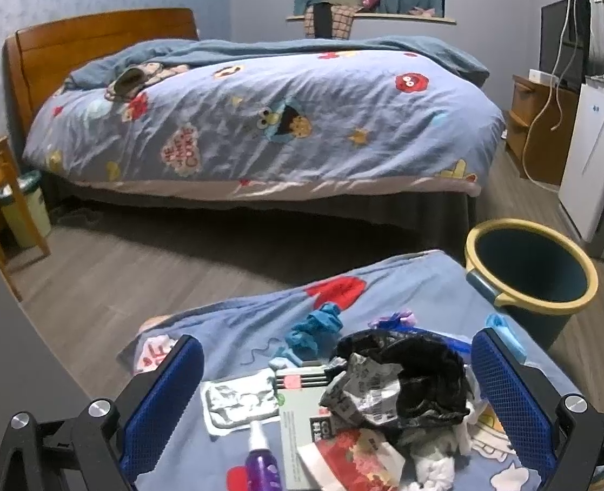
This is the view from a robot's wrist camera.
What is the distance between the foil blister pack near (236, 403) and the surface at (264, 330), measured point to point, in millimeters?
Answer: About 116 millimeters.
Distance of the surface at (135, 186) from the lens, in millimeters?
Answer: About 1028 millimeters from the camera.
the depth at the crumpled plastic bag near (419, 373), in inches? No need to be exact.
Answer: Somewhere near 11 inches.
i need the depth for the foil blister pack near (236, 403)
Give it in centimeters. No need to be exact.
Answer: About 34 centimeters.
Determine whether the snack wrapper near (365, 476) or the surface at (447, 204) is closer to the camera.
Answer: The snack wrapper near (365, 476), I think.
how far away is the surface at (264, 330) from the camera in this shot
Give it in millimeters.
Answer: Somewhere near 433 millimeters.
